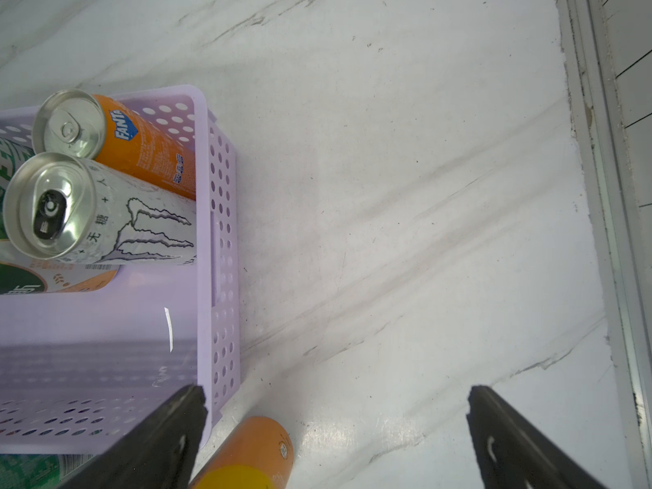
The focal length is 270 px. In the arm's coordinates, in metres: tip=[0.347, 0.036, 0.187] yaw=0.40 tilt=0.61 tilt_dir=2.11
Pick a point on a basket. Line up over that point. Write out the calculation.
Basket: pixel (68, 364)
Spot straight below the gripper: (354, 327)
Offset right in the image ≈ -0.306 m
Offset up in the image ≈ -0.044 m
Image right, in the arm's axes = (cos(yaw), sin(yaw)) = (cos(0.40), sin(0.40)) = (0.921, 0.389)
Image up, in the arm's axes = (-sin(yaw), cos(yaw)) = (-0.389, 0.921)
Move = offset right × image right + offset up × image up = -0.306 × (0.921, 0.389) + (-0.044) × (-0.389, 0.921) = (-0.265, -0.160) m
Target = tip + move = (0.347, 0.036) + (-0.265, -0.160) = (0.082, -0.124) m
Length of the move = √((-0.265)² + (-0.160)²) = 0.310 m
Lined up to begin with (within 0.02 m)? 0.310 ≥ 0.02, so no
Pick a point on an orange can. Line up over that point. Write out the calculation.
Orange can: pixel (250, 462)
Spot straight below the gripper: (354, 327)
Offset right in the image ≈ -0.073 m
Offset up in the image ≈ -0.083 m
Image right, in the arm's axes = (cos(yaw), sin(yaw)) = (cos(0.40), sin(0.40)) = (0.921, 0.389)
Image up, in the arm's axes = (-sin(yaw), cos(yaw)) = (-0.389, 0.921)
Move = offset right × image right + offset up × image up = -0.073 × (0.921, 0.389) + (-0.083) × (-0.389, 0.921) = (-0.035, -0.105) m
Target = tip + move = (0.347, 0.036) + (-0.035, -0.105) = (0.312, -0.069) m
Length of the move = √((-0.035)² + (-0.105)²) = 0.111 m
Lined up to begin with (within 0.02 m)? 0.111 ≥ 0.02, so no
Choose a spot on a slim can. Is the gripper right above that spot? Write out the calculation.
Slim can: pixel (82, 212)
Spot straight below the gripper: (354, 327)
Offset right in the image ≈ -0.139 m
Offset up in the image ≈ 0.071 m
Image right, in the arm's axes = (cos(yaw), sin(yaw)) = (cos(0.40), sin(0.40)) = (0.921, 0.389)
Image up, in the arm's axes = (-sin(yaw), cos(yaw)) = (-0.389, 0.921)
Move = offset right × image right + offset up × image up = -0.139 × (0.921, 0.389) + 0.071 × (-0.389, 0.921) = (-0.156, 0.011) m
Target = tip + move = (0.347, 0.036) + (-0.156, 0.011) = (0.191, 0.047) m
Length of the move = √((-0.156)² + 0.011²) = 0.156 m
Lined up (within 0.02 m)? 0.156 ≥ 0.02, so no
